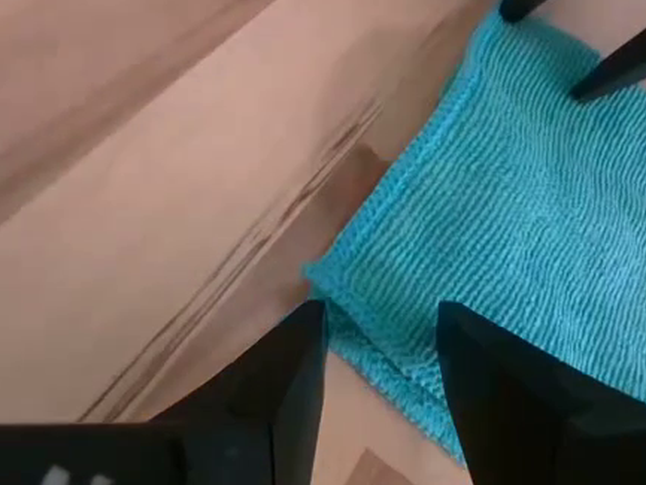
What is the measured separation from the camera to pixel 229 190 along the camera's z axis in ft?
0.370

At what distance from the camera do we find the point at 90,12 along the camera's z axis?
4.52 inches

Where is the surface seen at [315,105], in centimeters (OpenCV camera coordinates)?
(-0.2, -3.6, 12.8)

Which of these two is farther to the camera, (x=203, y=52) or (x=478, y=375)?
(x=203, y=52)

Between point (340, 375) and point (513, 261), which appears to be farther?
point (513, 261)

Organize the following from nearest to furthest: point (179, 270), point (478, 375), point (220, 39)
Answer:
point (478, 375) → point (179, 270) → point (220, 39)

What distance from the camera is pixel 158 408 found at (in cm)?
9.4

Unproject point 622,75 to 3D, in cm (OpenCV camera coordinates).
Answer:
(9.2, -5.1, 14.5)

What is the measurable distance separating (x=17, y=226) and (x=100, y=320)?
0.081 ft

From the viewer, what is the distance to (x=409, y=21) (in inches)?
5.91

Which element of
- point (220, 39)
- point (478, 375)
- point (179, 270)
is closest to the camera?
point (478, 375)

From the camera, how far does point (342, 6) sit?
14.2cm

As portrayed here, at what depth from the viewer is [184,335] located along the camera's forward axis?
3.93 inches

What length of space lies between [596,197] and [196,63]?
124mm

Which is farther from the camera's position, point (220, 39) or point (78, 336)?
point (220, 39)

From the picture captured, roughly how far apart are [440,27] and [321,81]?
5.1 centimetres

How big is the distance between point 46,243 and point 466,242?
97 mm

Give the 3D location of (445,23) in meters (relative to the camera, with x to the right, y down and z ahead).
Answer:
(0.040, -0.071, 0.155)

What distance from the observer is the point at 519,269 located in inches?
5.09

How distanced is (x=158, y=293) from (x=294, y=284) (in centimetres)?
2.9

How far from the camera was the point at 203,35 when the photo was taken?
12.3cm

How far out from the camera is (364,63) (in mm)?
139
